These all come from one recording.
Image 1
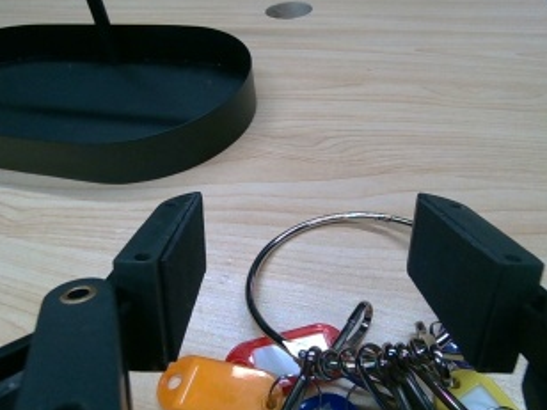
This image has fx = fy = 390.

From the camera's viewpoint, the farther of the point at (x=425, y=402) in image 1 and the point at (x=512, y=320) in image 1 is the point at (x=425, y=402) in image 1.
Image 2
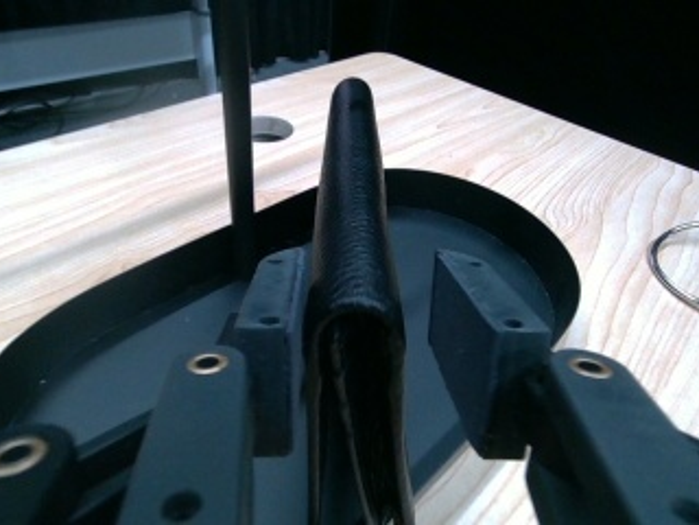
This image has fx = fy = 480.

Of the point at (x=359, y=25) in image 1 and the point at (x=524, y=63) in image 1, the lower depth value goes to the point at (x=524, y=63) in image 1.
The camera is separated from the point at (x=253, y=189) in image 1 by 215 mm.
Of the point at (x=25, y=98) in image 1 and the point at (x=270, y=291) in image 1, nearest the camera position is the point at (x=270, y=291) in image 1.
